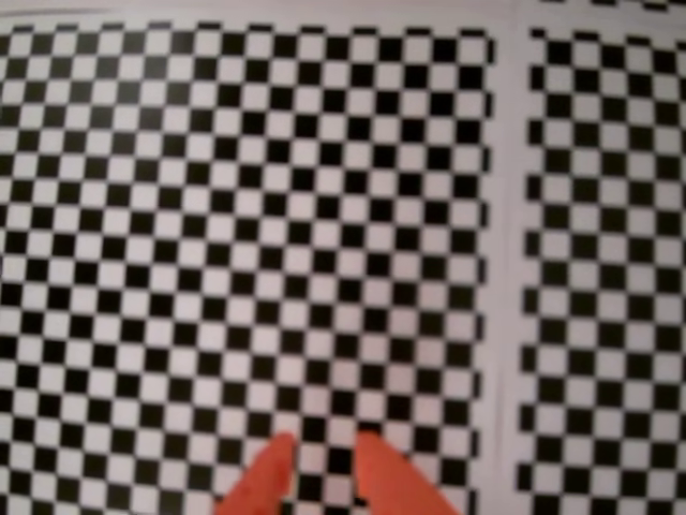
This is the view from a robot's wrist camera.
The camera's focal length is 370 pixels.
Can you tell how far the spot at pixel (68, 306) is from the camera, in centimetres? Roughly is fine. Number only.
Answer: 8
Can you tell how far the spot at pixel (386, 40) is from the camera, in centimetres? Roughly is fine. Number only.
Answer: 8
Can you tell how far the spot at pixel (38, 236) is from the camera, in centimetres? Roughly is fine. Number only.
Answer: 8
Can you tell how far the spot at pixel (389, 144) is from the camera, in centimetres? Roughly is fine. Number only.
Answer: 8
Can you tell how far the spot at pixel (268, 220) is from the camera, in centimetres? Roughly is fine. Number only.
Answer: 8
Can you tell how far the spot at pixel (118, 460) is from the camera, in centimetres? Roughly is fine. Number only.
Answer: 8
